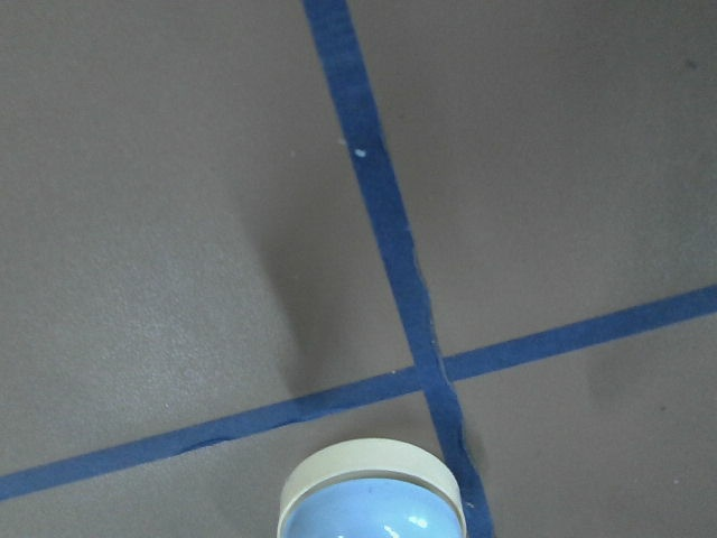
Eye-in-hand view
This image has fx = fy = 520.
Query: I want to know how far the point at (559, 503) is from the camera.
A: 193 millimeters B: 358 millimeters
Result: A
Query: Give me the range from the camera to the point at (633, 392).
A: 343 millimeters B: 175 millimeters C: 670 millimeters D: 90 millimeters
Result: B
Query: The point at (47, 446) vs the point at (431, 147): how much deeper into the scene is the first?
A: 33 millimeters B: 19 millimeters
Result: A
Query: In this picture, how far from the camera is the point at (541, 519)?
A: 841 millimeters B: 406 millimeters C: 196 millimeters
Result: C
